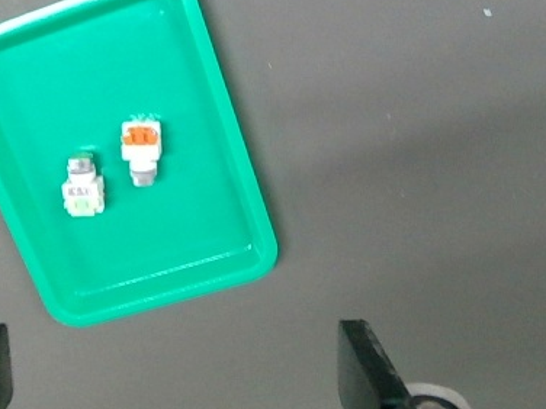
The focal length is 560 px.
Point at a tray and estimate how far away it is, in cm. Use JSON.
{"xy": [44, 83], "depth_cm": 57.5}
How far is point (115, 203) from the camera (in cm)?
61.0
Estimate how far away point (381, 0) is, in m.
0.54
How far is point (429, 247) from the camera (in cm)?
60.9
